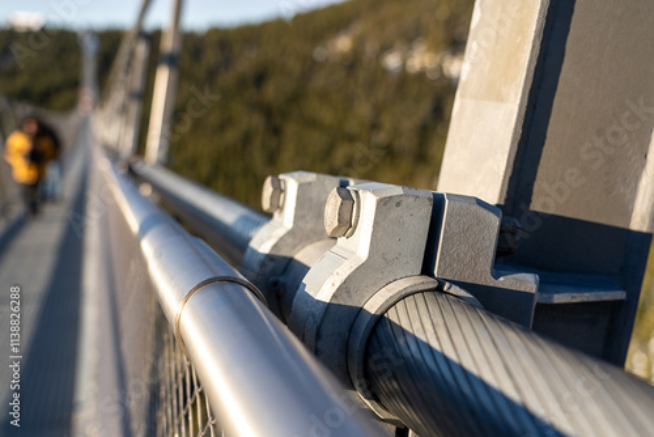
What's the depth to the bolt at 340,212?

637 millimeters.

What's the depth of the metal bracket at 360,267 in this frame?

624 millimeters.

